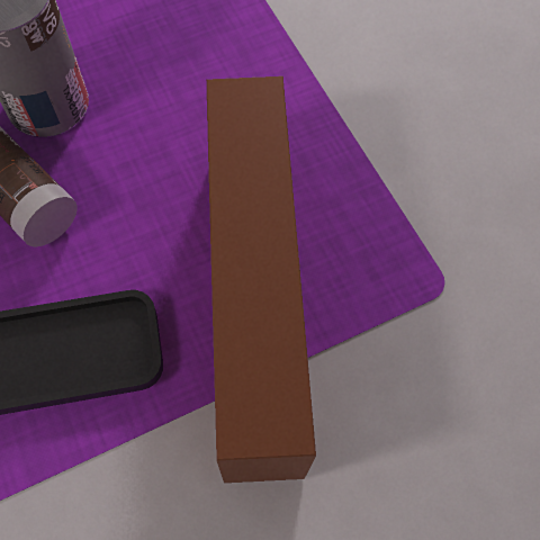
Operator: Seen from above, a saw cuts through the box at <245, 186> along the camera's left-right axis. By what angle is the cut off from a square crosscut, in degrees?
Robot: Around 6°
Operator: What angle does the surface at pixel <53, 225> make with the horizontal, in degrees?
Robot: Around 90°
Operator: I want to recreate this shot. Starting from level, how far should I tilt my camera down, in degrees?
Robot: Around 66°
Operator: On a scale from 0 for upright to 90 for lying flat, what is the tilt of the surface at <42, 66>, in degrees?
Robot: Around 0°
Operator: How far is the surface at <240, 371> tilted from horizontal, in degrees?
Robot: Around 0°
